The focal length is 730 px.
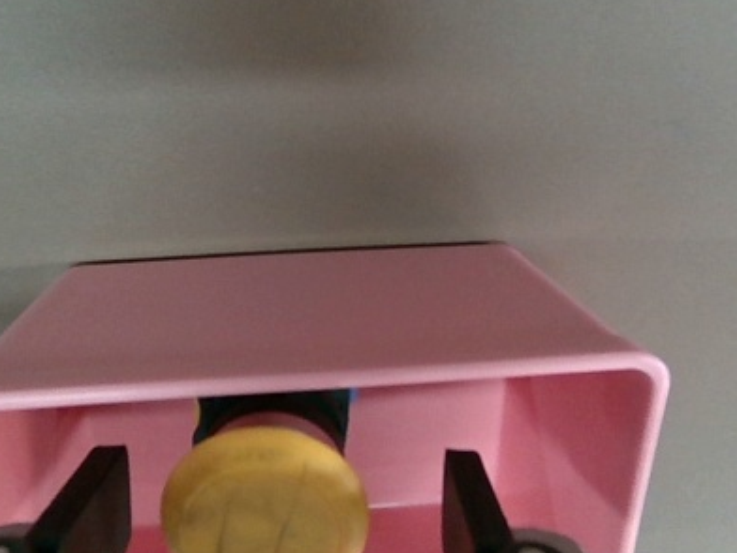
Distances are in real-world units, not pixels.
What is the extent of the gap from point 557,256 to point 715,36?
72mm

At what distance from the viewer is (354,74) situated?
0.18 m

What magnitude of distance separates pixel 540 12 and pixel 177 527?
0.14m

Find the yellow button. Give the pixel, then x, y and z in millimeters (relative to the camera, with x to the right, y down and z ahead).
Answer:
(264, 521), at (-19, 44, 134)

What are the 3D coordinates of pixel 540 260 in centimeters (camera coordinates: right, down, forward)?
(5.0, -0.5, 21.3)

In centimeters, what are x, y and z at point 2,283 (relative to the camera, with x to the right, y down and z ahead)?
(-9.9, 0.2, 19.4)

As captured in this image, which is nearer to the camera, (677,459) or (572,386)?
(572,386)

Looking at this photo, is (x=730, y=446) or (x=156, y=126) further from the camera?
(x=730, y=446)

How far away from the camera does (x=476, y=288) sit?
0.584ft

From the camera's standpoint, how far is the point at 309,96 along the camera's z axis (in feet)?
0.60

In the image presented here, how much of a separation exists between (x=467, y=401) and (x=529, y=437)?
0.073 ft

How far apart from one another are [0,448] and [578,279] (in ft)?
0.52

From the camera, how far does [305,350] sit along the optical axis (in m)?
0.15

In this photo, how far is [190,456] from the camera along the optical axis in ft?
0.44

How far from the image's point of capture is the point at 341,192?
0.20m

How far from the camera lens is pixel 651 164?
0.672 feet

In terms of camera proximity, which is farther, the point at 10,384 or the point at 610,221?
the point at 610,221

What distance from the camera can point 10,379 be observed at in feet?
0.45
